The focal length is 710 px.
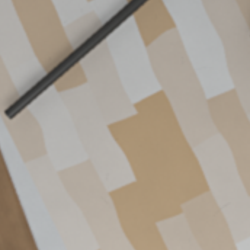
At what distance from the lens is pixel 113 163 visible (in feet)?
1.410

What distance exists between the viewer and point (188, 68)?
418mm

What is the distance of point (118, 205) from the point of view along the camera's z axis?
433mm

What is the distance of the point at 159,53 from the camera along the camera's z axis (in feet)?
1.373

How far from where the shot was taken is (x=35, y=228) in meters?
0.441
